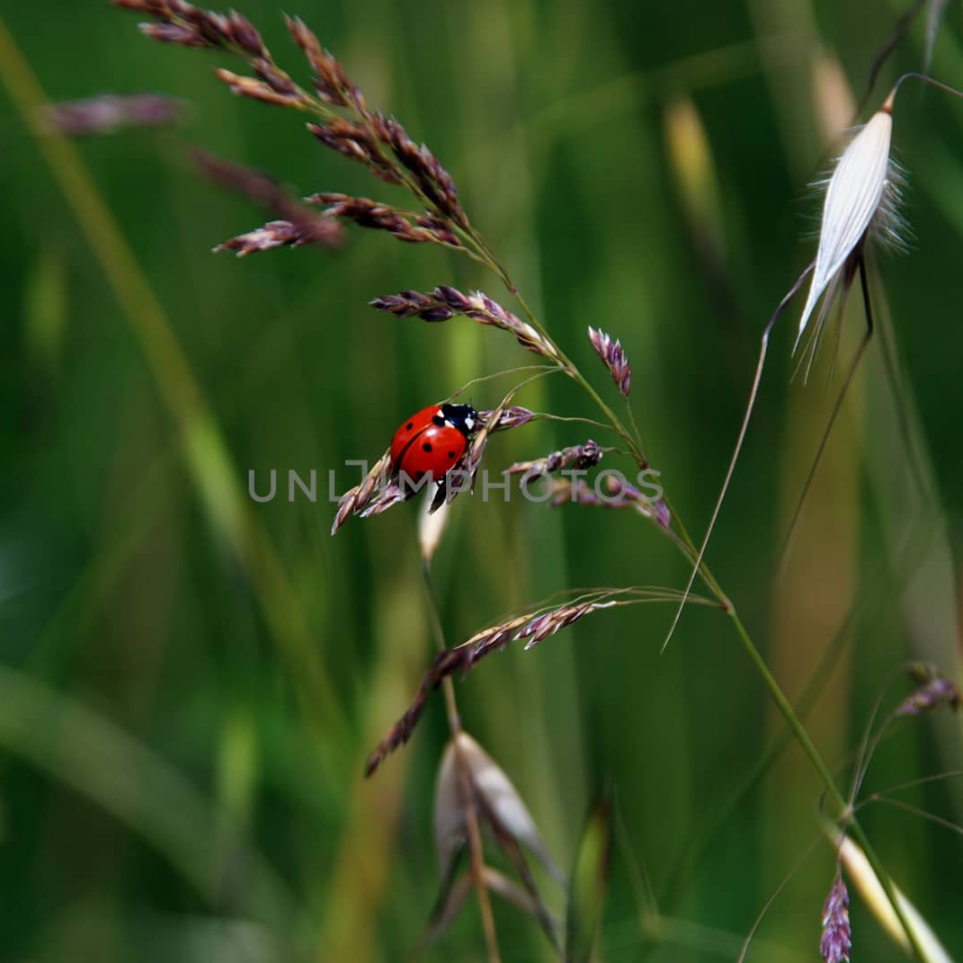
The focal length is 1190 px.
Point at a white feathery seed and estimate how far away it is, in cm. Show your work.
Location: (854, 205)
Opposite edges: (794, 349), (895, 93)
Size in the image = √((895 - 794)² + (349 - 93)²) = 275 px
Real size ≈ 1.6 cm
Depth = focal length · real size / size in the image = 1190 · 1.6 / 275 = 6.9 cm
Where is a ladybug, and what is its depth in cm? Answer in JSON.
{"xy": [432, 445], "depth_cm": 8.2}
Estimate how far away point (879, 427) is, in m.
0.114
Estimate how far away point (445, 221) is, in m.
0.069
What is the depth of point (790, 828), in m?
0.114
